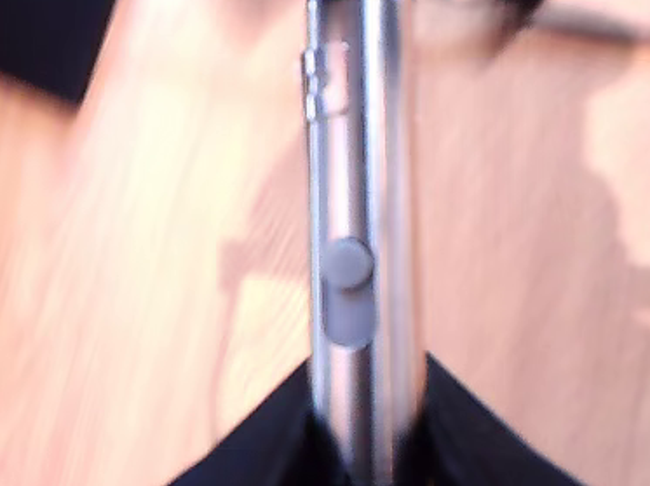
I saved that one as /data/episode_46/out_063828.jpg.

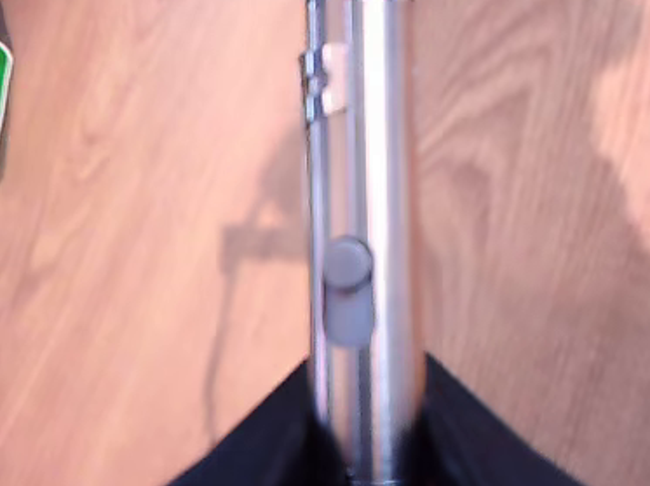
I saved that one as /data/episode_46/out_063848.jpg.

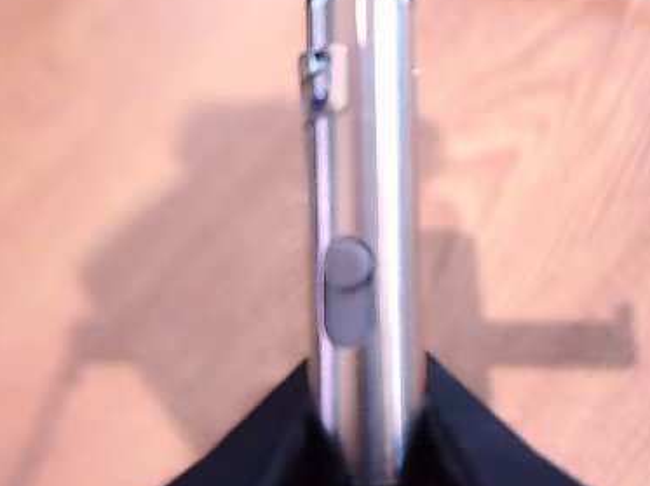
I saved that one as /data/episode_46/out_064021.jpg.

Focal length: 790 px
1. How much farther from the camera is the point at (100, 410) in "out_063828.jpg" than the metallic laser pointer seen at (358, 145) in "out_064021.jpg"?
0.246 meters.
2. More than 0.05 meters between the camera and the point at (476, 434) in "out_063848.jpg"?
Yes.
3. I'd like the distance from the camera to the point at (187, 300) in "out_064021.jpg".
0.293 meters.
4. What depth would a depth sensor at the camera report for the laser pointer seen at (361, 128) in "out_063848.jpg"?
0.105 meters.
